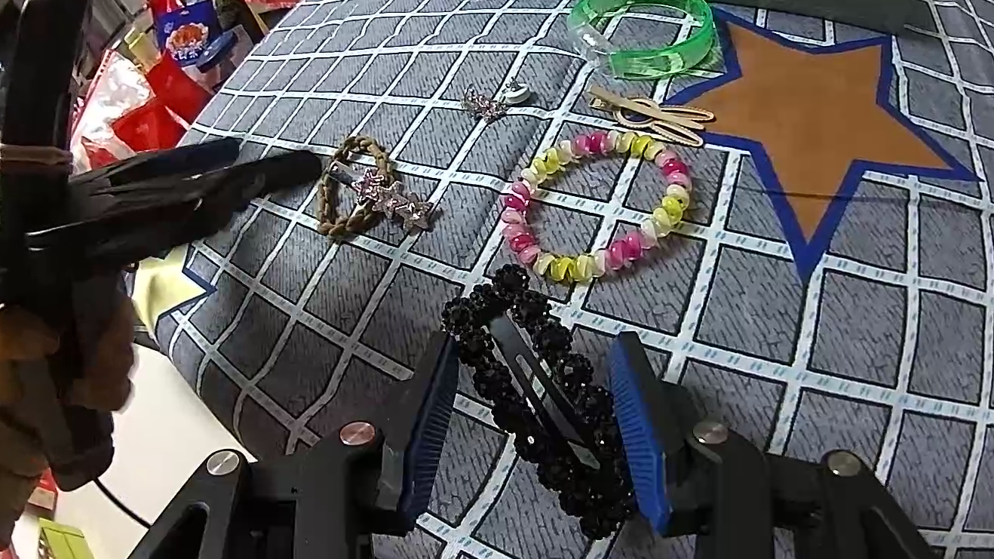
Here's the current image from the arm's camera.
Input: Can you estimate how wide the black beaded hair clip at (x=566, y=431) actually is? No need to be exact. Tell me briefly.
Output: Around 1 inch across.
Input: What's the camera's distance to the black beaded hair clip at (x=566, y=431)? No need to be exact. Tell me briefly.
Output: Roughly 4 inches from the viewpoint.
